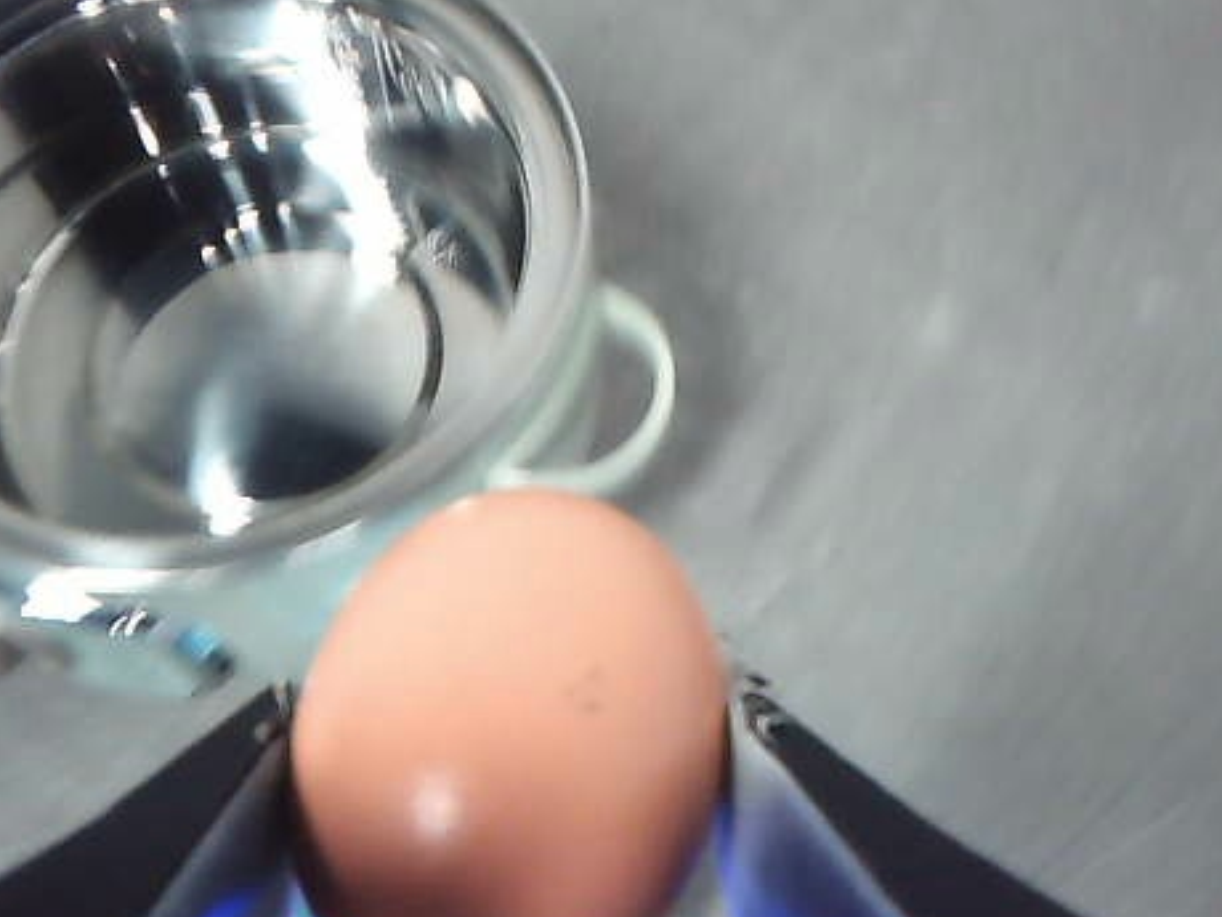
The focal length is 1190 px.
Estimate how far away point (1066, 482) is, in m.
0.456
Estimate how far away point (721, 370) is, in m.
0.480
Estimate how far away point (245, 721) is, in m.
0.116
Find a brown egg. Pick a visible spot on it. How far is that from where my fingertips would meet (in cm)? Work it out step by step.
Where the fingertips would meet: pixel (509, 711), depth ≈ 13.4 cm
Brown egg: pixel (508, 721), depth ≈ 10.6 cm
Ahead = object depth - fingertip depth = 10.6 - 13.4 = -2.8 cm
Right of the fingertips ≈ 0.0 cm
Down from the fingertips ≈ -0.5 cm
Distance = √(ahead² + right² + down²) = √((-2.8)² + 0.0² + (-0.5)²) = 2.8 cm
